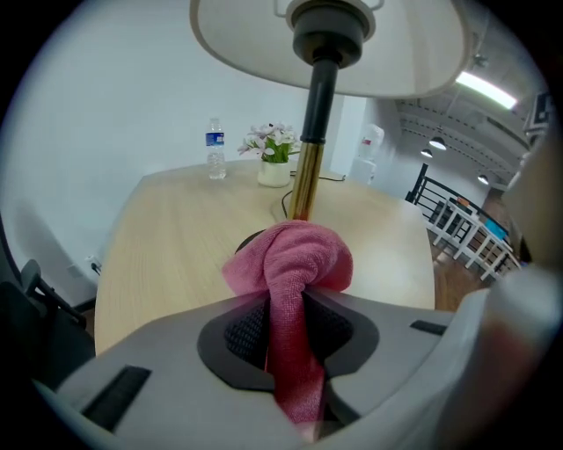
1. Point to a potted flower, then give the depth in centimetres.
(274, 163), 39.0 centimeters
2. Depth check: is the bunched pink cloth at (290, 264) in front of the point at (223, 287) from the camera's point of view?
Yep.
3. How far away from the viewer does the brass stem at (308, 150) sit? Measure in centimetres.
The camera is 8.3 centimeters from the brass stem at (308, 150).
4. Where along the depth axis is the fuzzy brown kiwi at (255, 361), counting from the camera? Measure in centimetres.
I'd need a view that shows the fuzzy brown kiwi, and this one doesn't.
